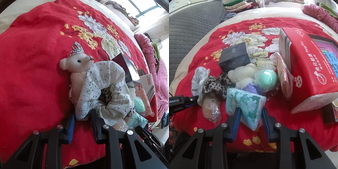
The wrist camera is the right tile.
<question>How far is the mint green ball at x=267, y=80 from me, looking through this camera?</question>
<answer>13.3 cm.</answer>
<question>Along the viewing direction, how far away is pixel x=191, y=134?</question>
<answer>15.8 cm.</answer>
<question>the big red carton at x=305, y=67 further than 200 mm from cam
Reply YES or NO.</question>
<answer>NO.</answer>
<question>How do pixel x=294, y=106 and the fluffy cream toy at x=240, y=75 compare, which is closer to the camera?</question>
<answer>Pixel x=294, y=106.</answer>
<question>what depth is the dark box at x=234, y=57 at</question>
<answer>16.8 cm.</answer>
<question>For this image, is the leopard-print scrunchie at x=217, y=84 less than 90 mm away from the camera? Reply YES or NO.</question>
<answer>NO.</answer>
